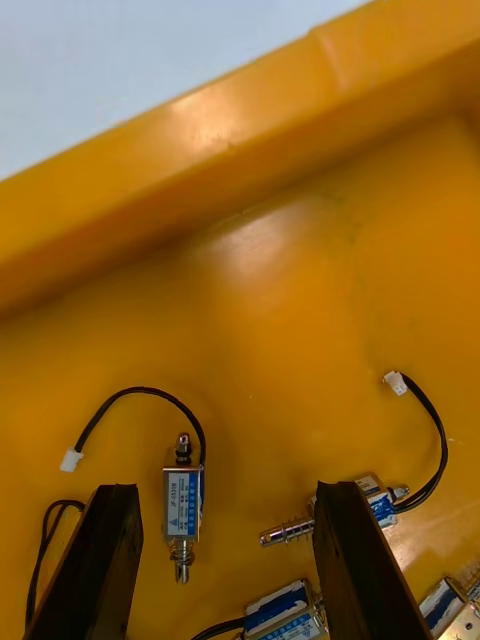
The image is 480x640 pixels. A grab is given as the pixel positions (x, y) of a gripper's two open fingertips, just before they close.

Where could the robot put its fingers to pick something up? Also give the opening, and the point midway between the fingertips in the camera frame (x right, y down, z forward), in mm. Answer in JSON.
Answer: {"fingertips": [[137, 488], [232, 488]], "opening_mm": 37, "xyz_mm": [-18, 70, 153]}

